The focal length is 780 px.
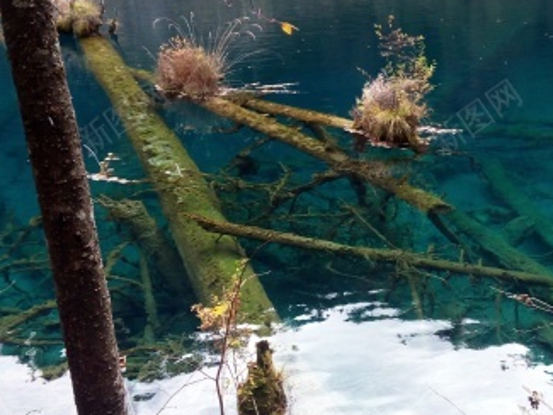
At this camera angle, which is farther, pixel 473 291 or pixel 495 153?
pixel 495 153

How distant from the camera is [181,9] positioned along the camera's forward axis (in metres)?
21.9

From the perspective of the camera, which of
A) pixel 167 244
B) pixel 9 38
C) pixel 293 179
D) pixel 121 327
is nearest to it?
pixel 9 38

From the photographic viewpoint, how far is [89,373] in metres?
2.98

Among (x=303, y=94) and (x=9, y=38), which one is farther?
(x=303, y=94)

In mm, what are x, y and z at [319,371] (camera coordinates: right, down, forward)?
(337, 1293, 6106)

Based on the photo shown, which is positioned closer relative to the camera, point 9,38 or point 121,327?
point 9,38

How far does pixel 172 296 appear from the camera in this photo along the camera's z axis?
7.64 meters

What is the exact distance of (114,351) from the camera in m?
3.02

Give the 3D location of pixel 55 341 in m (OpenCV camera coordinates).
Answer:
(-1.93, 1.17, 6.93)

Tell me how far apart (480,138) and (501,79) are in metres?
3.22

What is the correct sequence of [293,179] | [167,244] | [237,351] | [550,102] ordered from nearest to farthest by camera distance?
[237,351], [167,244], [293,179], [550,102]

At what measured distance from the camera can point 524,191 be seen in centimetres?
948

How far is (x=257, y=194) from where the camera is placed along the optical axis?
9903mm

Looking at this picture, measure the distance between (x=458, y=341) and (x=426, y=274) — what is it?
3.96 feet

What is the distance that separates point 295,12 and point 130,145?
30.9 ft

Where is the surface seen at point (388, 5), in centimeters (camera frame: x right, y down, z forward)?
(295, -530, 2022)

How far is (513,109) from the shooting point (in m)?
12.8

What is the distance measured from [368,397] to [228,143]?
7060 mm

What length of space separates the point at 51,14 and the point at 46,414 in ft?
13.0

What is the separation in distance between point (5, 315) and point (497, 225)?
5.20 meters

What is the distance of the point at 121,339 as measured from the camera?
22.7 feet

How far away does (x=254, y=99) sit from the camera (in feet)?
43.7
